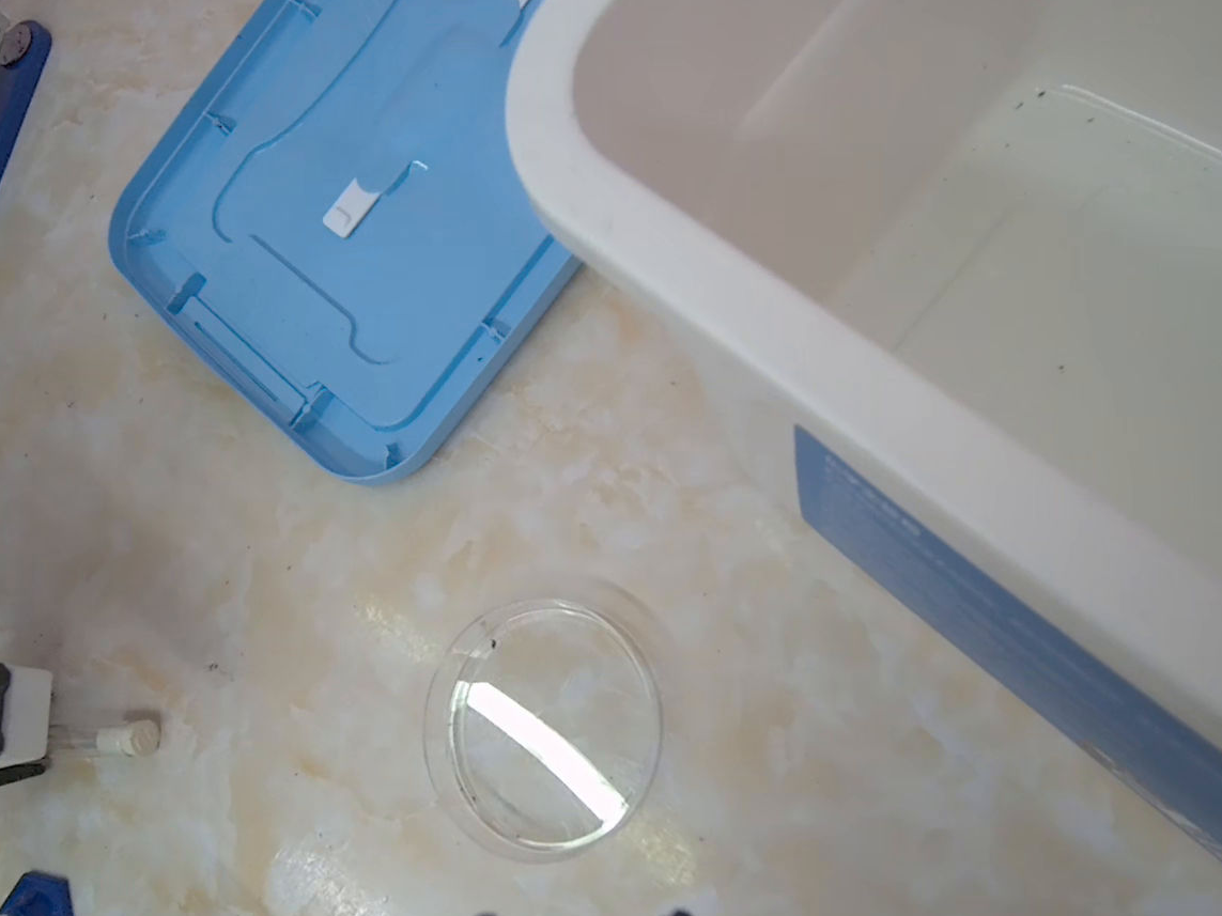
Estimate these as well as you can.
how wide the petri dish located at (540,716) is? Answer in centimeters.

Maybe 9.7 centimeters.

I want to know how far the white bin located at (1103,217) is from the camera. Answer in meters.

Roughly 0.262 meters from the viewpoint.

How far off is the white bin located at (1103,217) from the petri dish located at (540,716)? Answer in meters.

The distance is about 0.272 meters.

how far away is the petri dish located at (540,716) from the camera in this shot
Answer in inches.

Roughly 11.2 inches from the viewpoint.

